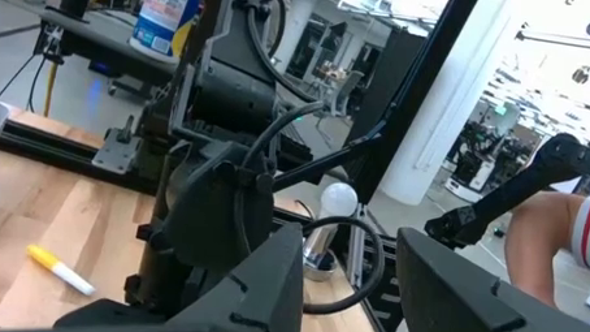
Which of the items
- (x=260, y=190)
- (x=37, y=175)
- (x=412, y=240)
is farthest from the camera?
(x=37, y=175)

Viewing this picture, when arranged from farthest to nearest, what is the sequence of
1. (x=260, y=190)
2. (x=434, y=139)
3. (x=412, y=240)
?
(x=434, y=139)
(x=260, y=190)
(x=412, y=240)

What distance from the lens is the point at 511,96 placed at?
4.933 metres

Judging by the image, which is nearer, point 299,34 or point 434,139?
point 434,139

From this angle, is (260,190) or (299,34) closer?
(260,190)

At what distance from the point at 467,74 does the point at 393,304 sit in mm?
3735

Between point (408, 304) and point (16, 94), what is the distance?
3.312 meters

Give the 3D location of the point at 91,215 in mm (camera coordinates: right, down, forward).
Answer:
(-270, 66, 573)

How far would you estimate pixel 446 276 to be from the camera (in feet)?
0.248

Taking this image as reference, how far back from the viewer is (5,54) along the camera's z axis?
11.354 ft

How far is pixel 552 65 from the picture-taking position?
459.8cm

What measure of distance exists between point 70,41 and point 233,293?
1.027 metres

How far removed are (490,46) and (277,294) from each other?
14.750 feet

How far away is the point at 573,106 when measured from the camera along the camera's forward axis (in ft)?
15.088

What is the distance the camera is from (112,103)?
136.94 inches

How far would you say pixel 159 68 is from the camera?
3.048 feet

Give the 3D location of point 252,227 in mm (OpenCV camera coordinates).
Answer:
(-25, 37, 255)

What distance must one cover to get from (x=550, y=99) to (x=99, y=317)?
215.12 inches

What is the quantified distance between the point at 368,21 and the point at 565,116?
255.3cm

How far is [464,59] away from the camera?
159.19 inches

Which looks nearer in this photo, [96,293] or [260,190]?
[260,190]

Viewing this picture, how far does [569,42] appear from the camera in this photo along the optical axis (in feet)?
14.603

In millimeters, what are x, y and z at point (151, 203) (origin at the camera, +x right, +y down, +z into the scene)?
(-223, 59, 669)
